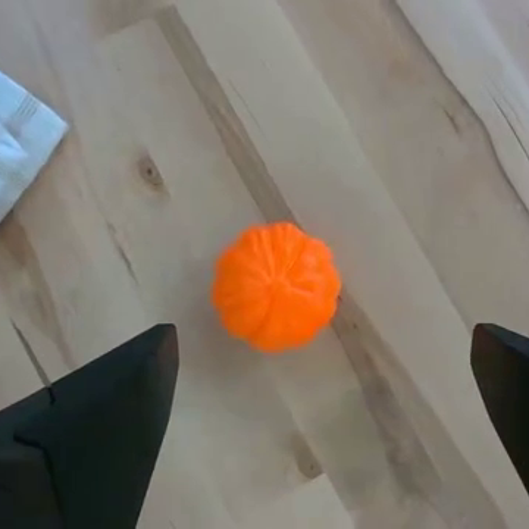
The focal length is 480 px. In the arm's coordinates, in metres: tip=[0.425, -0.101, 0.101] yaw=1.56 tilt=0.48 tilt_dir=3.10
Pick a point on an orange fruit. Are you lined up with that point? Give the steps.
Orange fruit: pixel (275, 287)
Spot straight below the gripper: (318, 334)
Gap right in the image ~ -0.016 m
Gap up in the image ~ 0.018 m
Image right, in the arm's axes = (cos(yaw), sin(yaw)) = (cos(1.56), sin(1.56)) = (0.011, 1.000)
Image up, in the arm's axes = (-sin(yaw), cos(yaw)) = (-1.000, 0.011)
Move = gap right * image right + gap up * image up = -0.016 * (0.011, 1.000) + 0.018 * (-1.000, 0.011) = (-0.018, -0.016) m
New position = tip + move = (0.425, -0.101) + (-0.018, -0.016) = (0.407, -0.117) m
Length of the move = sqrt((-0.018)**2 + (-0.016)**2) = 0.024 m
Lined up (within 0.02 m)? 0.024 >= 0.02, so no
